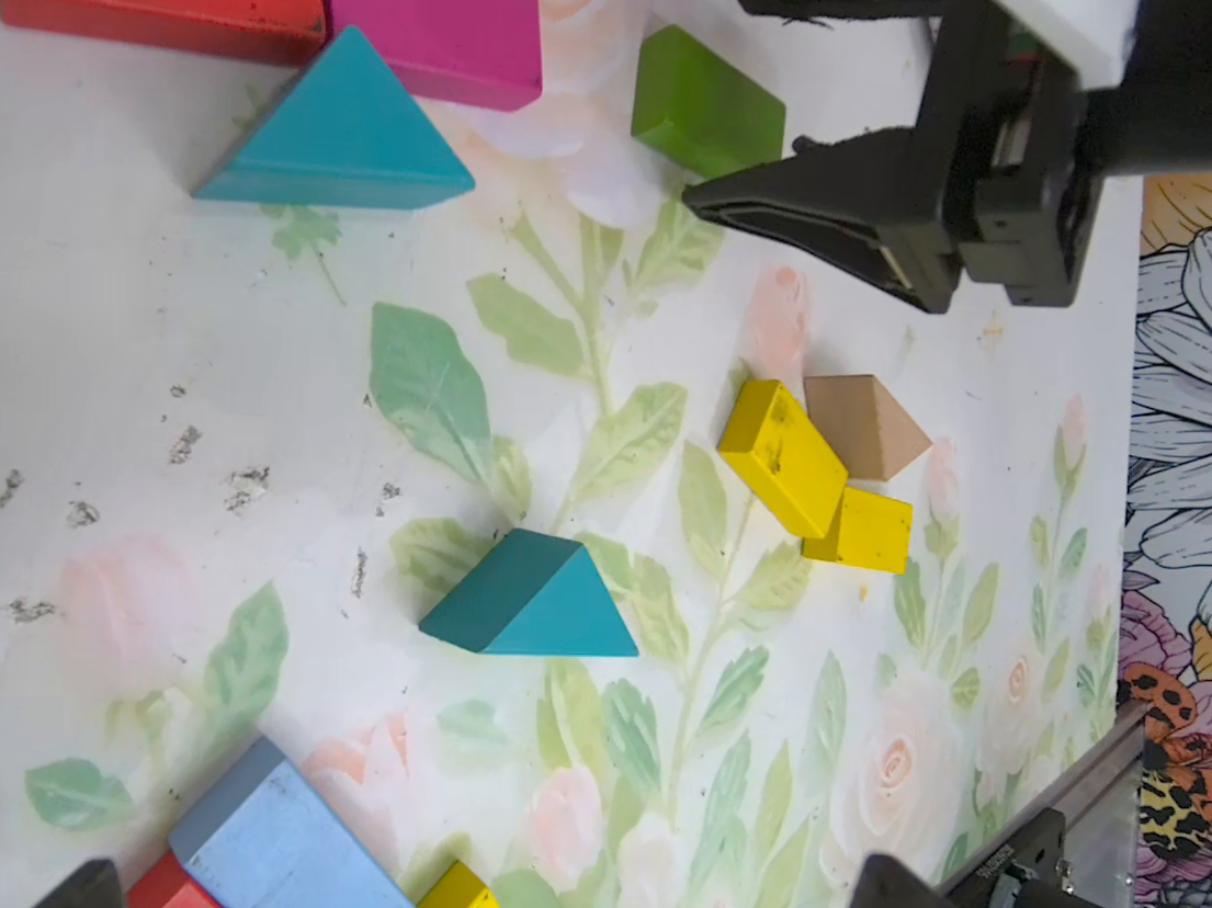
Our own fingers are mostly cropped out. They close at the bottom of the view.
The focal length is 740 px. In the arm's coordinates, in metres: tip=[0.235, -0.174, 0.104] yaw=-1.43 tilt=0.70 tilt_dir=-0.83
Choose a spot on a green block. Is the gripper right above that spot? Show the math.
Green block: at (703, 99)
Going straight down, the gripper lands at: (258, 675)
Error right in the image ≈ 0.144 m
Error up in the image ≈ 0.152 m
Image right, in the arm's axes = (cos(yaw), sin(yaw)) = (cos(-1.43), sin(-1.43)) = (0.140, -0.990)
Image up, in the arm's axes = (-sin(yaw), cos(yaw)) = (0.990, 0.140)
Move = error right * image right + error up * image up = 0.144 * (0.140, -0.990) + 0.152 * (0.990, 0.140) = (0.171, -0.121) m
Goal = tip + move = (0.235, -0.174) + (0.171, -0.121) = (0.406, -0.295) m
Distance to move = sqrt(0.171^2 + (-0.121)^2) = 0.209 m
Lined up (within 0.02 m)? 0.209 >= 0.02, so no
